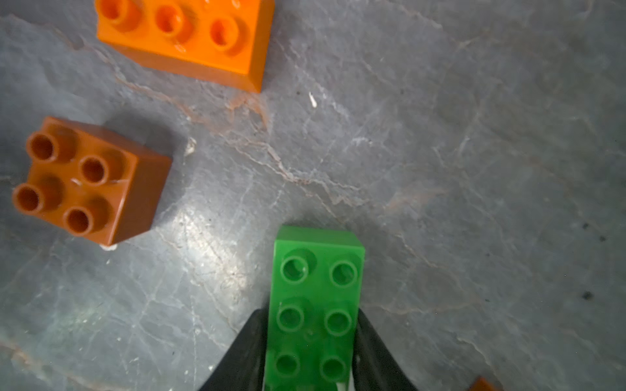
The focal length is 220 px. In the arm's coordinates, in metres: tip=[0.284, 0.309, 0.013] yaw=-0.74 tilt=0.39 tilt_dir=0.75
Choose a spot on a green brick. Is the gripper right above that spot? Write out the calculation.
Green brick: at (318, 271)
Spot straight below the gripper: (308, 319)
Gap right in the picture ≈ 0.003 m
Gap up in the picture ≈ 0.027 m
Picture right, in the arm's axes = (cos(yaw), sin(yaw)) = (cos(-0.74), sin(-0.74)) = (0.738, -0.674)
Picture up, in the arm's axes = (-sin(yaw), cos(yaw)) = (0.674, 0.738)
Move = gap right · picture right + gap up · picture up = 0.003 · (0.738, -0.674) + 0.027 · (0.674, 0.738) = (0.020, 0.018) m
New position = tip + move = (0.284, 0.309) + (0.020, 0.018) = (0.304, 0.327) m
Distance to move = √(0.020² + 0.018²) = 0.027 m
Lined up (within 0.02 m)? 0.027 ≥ 0.02, so no
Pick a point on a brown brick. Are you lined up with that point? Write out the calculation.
Brown brick: at (92, 181)
Spot straight below the gripper: (308, 319)
Gap right in the picture ≈ -0.069 m
Gap up in the picture ≈ 0.056 m
Picture right, in the arm's axes = (cos(yaw), sin(yaw)) = (cos(-0.74), sin(-0.74)) = (0.738, -0.674)
Picture up, in the arm's axes = (-sin(yaw), cos(yaw)) = (0.674, 0.738)
Move = gap right · picture right + gap up · picture up = -0.069 · (0.738, -0.674) + 0.056 · (0.674, 0.738) = (-0.013, 0.088) m
New position = tip + move = (0.284, 0.309) + (-0.013, 0.088) = (0.271, 0.397) m
Distance to move = √((-0.013)² + 0.088²) = 0.089 m
Lined up (within 0.02 m)? 0.089 ≥ 0.02, so no
